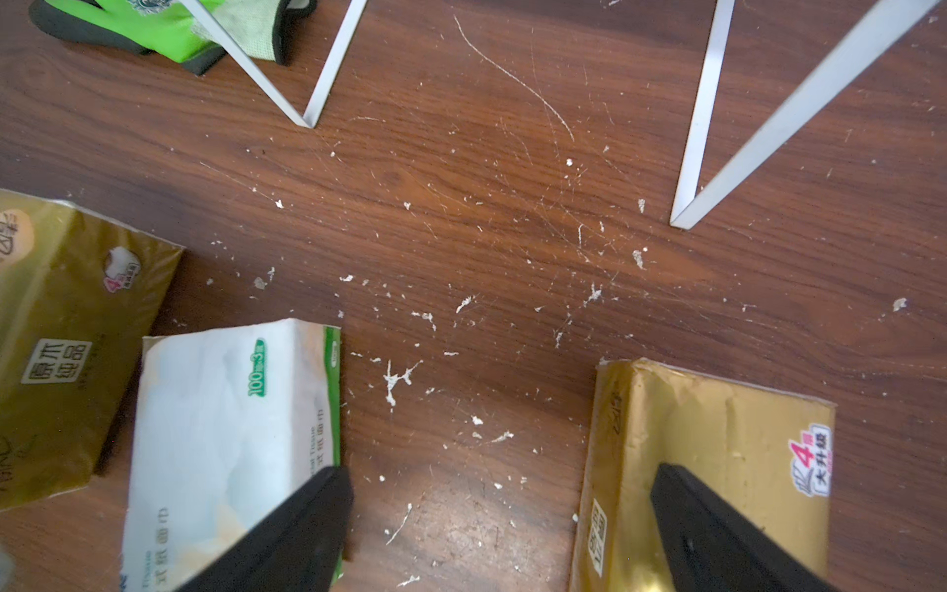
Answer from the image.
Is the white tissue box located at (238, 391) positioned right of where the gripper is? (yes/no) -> no
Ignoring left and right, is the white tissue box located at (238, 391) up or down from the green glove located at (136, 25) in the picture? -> down
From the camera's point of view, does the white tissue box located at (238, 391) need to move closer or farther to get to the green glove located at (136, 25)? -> farther
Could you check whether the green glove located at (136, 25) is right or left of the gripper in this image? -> left
